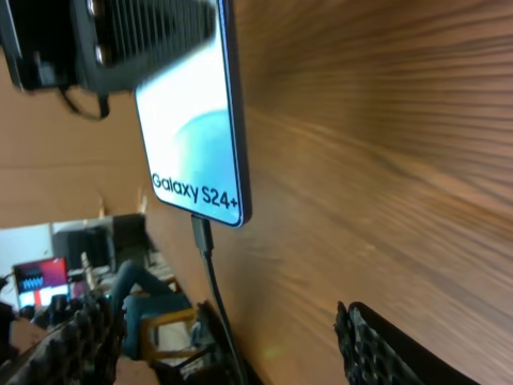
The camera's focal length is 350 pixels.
Question: i need the depth for the phone at (189, 99)
Answer: 16 cm.

Question: How much up or down, in tool terms, separates the jaws' aim from the phone at (189, 99)?
Answer: Up 4 cm.

Question: Sideways adjustment for the phone at (189, 99)?
Answer: Left 2 cm.

